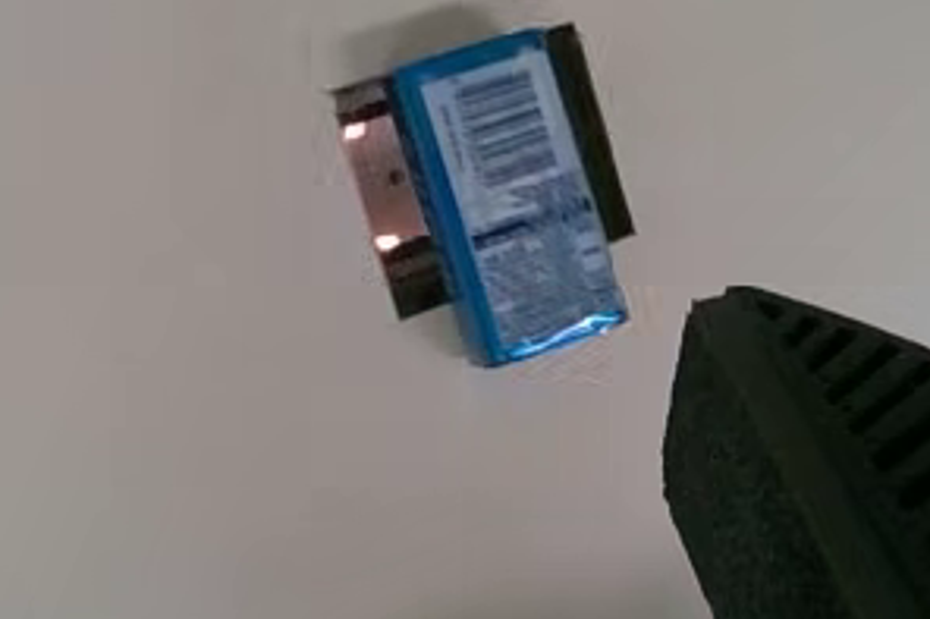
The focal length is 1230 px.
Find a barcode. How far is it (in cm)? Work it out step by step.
Pixel: (504, 124)
Edges: (491, 80), (519, 177)
Size in pixels = √((519 − 491)² + (177 − 80)²) = 101 px
Real size ≈ 2.5 cm
Depth = focal length × real size ÷ size in pixels = 1230 × 2.5 ÷ 101 = 30.4 cm
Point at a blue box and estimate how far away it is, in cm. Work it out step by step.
Pixel: (510, 212)
Edges: (461, 48), (551, 346)
Size in pixels = √((551 − 461)² + (346 − 48)²) = 311 px
Real size ≈ 7.6 cm
Depth = focal length × real size ÷ size in pixels = 1230 × 7.6 ÷ 311 = 30.1 cm
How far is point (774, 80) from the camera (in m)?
0.347
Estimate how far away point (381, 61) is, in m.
0.316
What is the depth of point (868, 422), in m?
0.095
